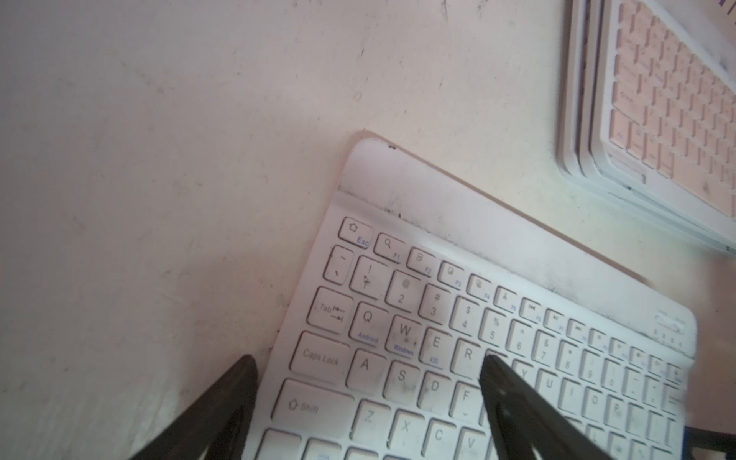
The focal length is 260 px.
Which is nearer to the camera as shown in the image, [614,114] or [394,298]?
[394,298]

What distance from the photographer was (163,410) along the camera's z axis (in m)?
0.088

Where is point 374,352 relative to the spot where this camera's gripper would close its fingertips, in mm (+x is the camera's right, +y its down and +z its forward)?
(2, 1, 17)

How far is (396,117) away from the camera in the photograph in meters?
0.124

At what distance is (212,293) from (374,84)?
10.8cm

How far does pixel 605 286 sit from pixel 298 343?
0.189m

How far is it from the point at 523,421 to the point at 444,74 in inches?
5.56

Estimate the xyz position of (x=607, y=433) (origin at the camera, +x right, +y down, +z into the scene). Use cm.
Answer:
(13.7, 11.1, 14.7)

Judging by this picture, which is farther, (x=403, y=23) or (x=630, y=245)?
(x=630, y=245)

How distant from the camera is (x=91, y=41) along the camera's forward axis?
8.7 cm

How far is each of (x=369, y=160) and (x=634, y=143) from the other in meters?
0.160

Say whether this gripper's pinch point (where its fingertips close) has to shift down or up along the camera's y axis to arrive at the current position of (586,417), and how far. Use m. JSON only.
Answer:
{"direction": "down", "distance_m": 0.050}

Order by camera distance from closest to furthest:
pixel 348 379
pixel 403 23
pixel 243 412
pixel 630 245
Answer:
pixel 243 412 → pixel 348 379 → pixel 403 23 → pixel 630 245

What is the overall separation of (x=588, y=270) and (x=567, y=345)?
4.8cm

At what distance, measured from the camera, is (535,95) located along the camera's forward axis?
159 mm

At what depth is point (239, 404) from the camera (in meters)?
0.082

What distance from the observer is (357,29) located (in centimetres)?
12.0

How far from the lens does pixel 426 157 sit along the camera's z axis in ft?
0.420

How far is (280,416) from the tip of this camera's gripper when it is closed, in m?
0.039

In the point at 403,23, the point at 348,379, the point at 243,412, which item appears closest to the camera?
the point at 243,412

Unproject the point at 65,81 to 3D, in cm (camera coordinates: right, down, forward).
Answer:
(-9.9, -4.4, 8.4)

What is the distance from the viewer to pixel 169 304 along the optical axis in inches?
3.54

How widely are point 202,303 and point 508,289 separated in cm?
14.1

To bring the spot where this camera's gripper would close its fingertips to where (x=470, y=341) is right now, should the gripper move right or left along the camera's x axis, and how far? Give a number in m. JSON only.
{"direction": "right", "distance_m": 0.050}

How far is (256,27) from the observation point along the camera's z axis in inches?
4.15

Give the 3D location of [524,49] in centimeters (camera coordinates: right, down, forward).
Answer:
(9.7, -10.2, 15.9)

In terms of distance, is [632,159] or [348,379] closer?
[348,379]
